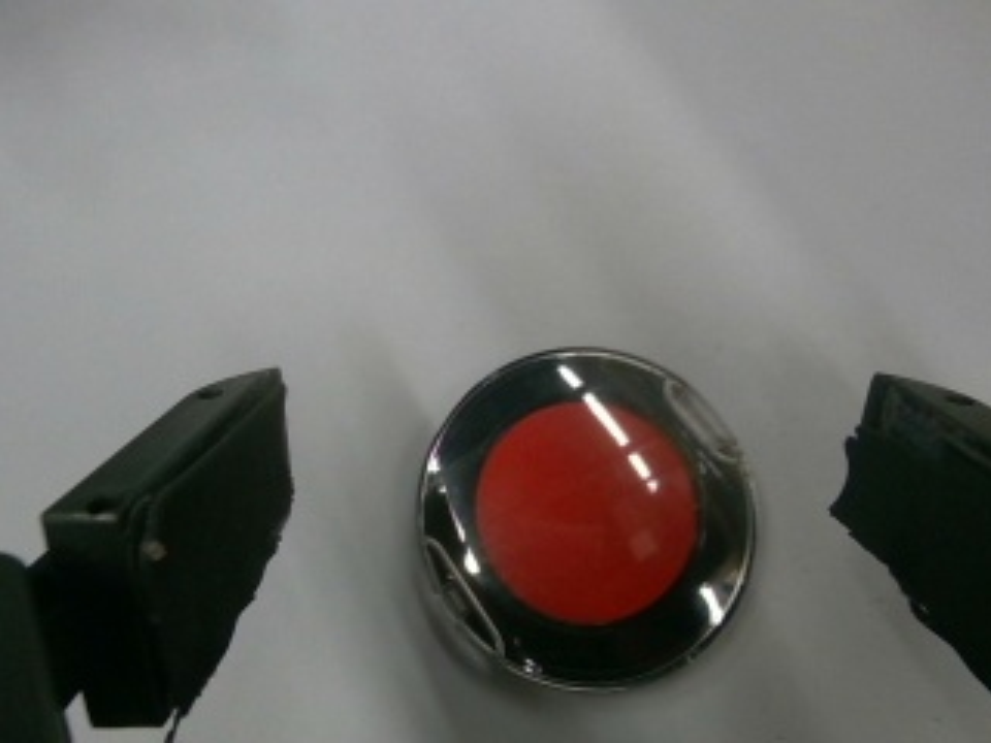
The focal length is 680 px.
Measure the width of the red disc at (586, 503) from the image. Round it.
4 centimeters.
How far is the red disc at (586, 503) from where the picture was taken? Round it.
12 centimeters.
